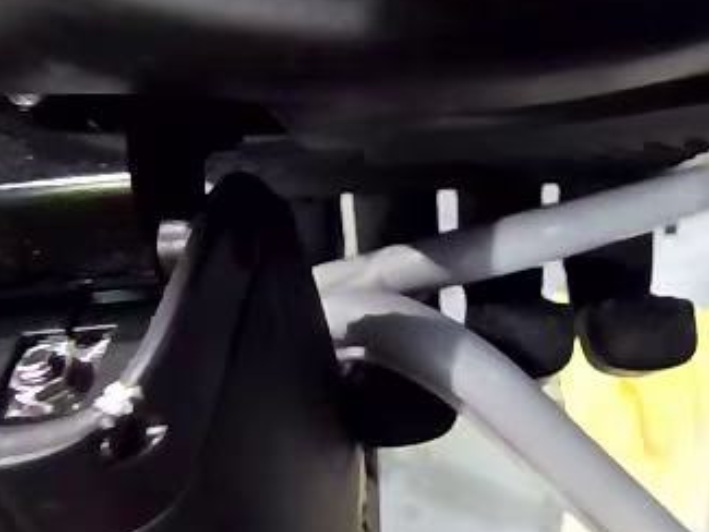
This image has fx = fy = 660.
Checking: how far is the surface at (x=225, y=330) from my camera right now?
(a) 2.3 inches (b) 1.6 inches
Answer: a
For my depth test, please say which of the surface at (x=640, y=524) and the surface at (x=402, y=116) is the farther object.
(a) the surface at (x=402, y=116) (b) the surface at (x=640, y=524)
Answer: b
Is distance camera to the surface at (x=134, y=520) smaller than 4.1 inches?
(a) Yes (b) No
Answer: a
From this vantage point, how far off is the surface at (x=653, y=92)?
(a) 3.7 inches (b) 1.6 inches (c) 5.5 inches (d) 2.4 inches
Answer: d
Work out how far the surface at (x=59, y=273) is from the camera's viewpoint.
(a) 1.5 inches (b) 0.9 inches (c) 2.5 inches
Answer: c
